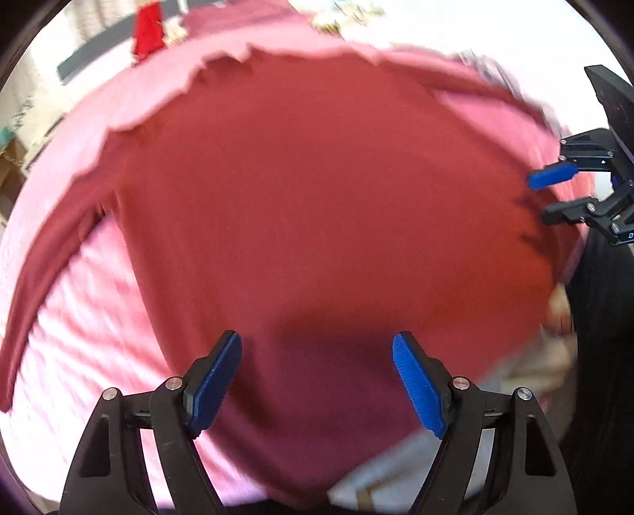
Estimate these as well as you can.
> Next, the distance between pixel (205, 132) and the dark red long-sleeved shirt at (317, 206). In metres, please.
They're about 0.153 metres apart.
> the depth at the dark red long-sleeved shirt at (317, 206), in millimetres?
About 167 millimetres.
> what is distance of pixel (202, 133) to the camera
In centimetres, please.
20.4 centimetres from the camera.
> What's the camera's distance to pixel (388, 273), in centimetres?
Depth: 14.9 centimetres.
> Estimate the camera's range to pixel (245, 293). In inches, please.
5.9 inches.
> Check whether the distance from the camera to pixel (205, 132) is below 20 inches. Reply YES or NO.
YES
